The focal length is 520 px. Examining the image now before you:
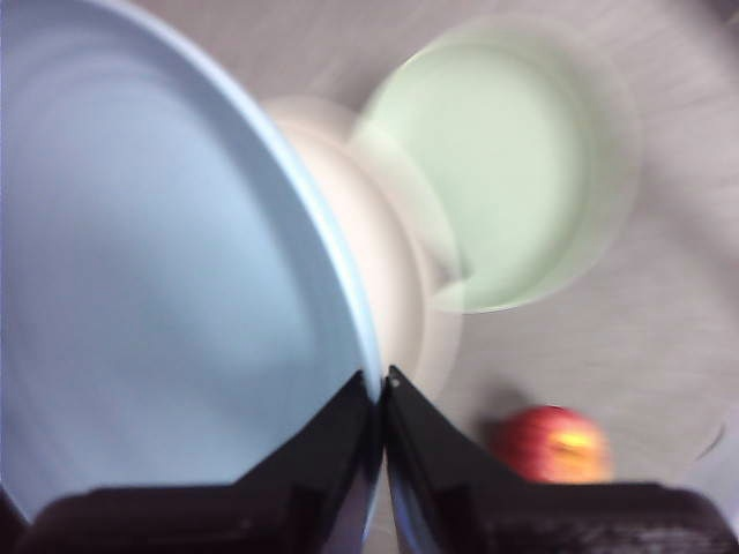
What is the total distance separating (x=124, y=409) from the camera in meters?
0.187

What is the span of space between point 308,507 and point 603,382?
0.472 meters

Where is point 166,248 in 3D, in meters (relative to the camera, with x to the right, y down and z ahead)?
(-0.063, -0.009, 0.157)

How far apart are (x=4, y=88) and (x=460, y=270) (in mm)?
325

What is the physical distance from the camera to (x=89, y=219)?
16.5 centimetres

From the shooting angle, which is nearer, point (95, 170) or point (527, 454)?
point (95, 170)

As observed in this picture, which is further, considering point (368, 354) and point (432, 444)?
point (368, 354)

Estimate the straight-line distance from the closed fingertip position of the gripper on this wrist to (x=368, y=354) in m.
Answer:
0.014

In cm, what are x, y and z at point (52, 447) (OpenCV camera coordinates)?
(-12.4, 6.5, 20.0)

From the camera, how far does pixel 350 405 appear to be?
107 mm

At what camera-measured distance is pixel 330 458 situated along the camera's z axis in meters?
0.086

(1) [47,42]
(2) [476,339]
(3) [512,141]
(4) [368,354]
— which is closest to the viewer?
(4) [368,354]

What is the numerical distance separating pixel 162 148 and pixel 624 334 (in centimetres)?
47.6

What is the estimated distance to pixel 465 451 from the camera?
0.088 m

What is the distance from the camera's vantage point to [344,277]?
0.124 meters

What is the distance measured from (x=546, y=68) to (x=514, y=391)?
0.260 m

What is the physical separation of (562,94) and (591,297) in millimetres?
227

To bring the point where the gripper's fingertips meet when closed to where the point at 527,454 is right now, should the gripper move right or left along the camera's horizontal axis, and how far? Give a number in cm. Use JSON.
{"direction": "right", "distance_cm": 11.3}

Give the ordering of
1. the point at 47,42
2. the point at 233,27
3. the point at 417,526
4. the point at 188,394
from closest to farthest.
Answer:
1. the point at 417,526
2. the point at 47,42
3. the point at 188,394
4. the point at 233,27

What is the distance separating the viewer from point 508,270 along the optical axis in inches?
15.88

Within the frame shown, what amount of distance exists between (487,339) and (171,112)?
37.5 centimetres

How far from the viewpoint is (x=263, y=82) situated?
0.523 m

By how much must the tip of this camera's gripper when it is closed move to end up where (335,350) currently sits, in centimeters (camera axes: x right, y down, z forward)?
(-1.1, -0.7, 0.8)

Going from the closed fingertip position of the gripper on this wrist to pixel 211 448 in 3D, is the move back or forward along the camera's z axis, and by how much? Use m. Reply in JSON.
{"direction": "forward", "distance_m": 0.042}

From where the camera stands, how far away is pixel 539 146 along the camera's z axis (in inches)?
15.25

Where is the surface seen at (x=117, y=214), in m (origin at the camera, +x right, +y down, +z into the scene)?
(-0.079, -0.019, 0.160)

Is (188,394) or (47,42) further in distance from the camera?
(188,394)
